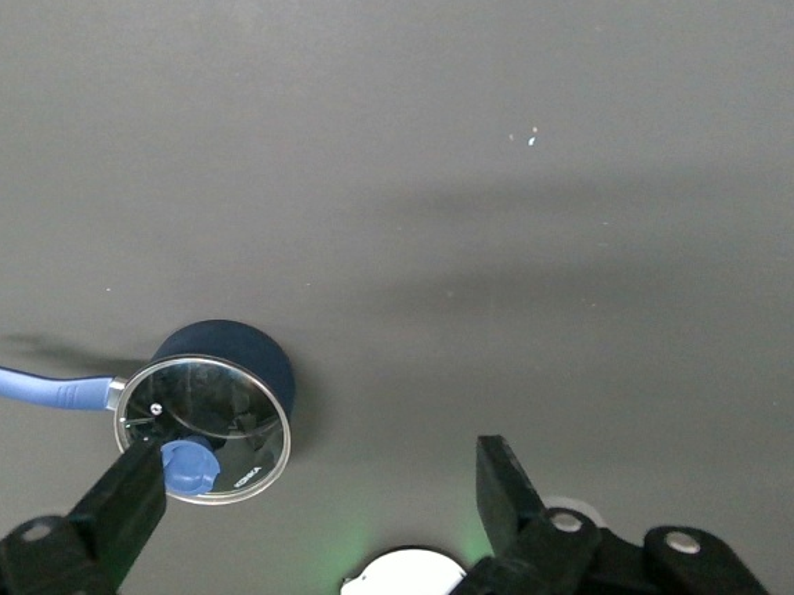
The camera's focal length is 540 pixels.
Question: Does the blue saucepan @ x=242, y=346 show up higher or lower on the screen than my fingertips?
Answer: higher

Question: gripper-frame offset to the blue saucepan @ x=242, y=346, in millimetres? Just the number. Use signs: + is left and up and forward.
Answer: (103, -47, 366)

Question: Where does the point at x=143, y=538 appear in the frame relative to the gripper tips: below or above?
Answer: below

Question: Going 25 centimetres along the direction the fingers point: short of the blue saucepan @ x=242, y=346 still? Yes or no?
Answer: yes

